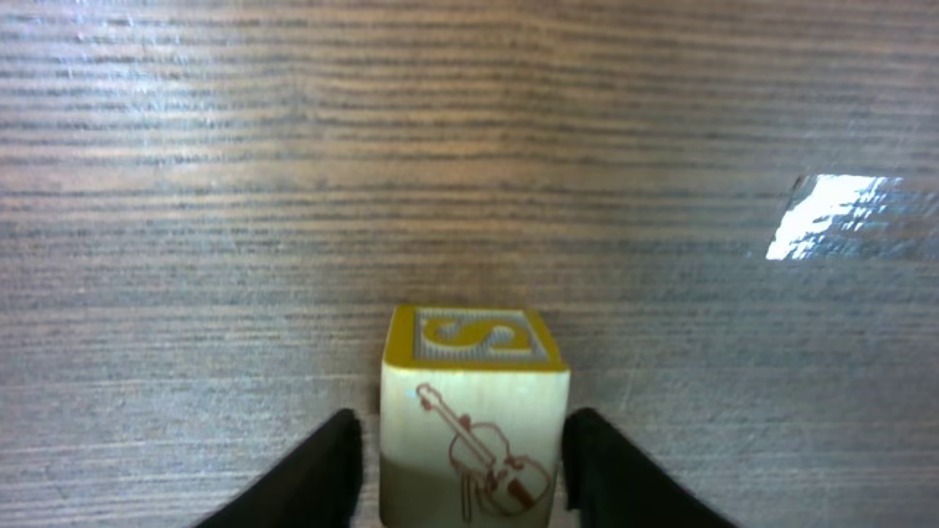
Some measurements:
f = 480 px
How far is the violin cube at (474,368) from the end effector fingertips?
2.3 centimetres
